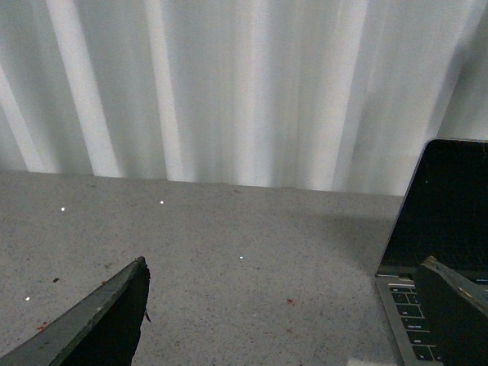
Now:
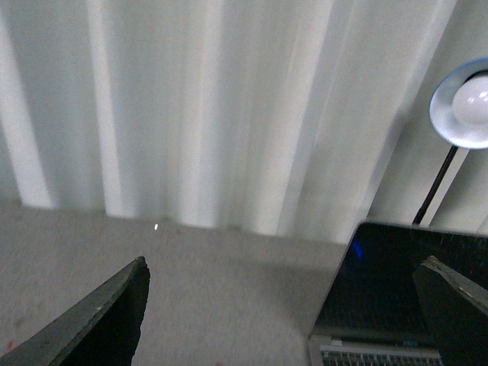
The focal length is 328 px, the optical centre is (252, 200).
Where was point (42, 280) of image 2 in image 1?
[122, 233]
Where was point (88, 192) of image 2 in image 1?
[150, 161]
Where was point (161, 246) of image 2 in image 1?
[222, 204]
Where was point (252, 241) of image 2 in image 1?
[309, 196]
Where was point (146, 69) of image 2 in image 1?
[198, 31]
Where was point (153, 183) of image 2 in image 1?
[210, 147]
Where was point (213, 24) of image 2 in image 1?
out of view
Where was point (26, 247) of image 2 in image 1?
[104, 208]
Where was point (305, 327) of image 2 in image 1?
[370, 267]
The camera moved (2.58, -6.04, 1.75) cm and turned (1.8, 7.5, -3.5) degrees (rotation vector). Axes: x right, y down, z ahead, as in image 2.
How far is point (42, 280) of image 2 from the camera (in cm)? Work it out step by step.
Match in image 1: (122, 233)
Lens distortion: small
With the camera's turn undone = (122, 233) rotated by (-1.8, -7.5, 3.5) degrees = (66, 236)
Parallax in y = 236 - 280 = -44 px
Pixels from centre = 236 - 200 = 36 px
Depth = (focal length · move down - pixels from centre · move ahead) / parallax = (328 · (-6.04) - 36 · 1.75) / (-44) = (-1981.12 - 63) / (-44) = -2044.12 / (-44) = 46.5 cm
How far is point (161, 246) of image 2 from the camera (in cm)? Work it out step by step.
Match in image 1: (222, 204)
Lens distortion: small
With the camera's turn undone = (222, 204) rotated by (-1.8, -7.5, 3.5) degrees = (177, 211)
Parallax in y = 211 - 246 = -35 px
Pixels from centre = 211 - 200 = 11 px
Depth = (focal length · move down - pixels from centre · move ahead) / parallax = (328 · (-6.04) - 11 · 1.75) / (-35) = (-1981.12 - 19.25) / (-35) = -2000.37 / (-35) = 57.2 cm
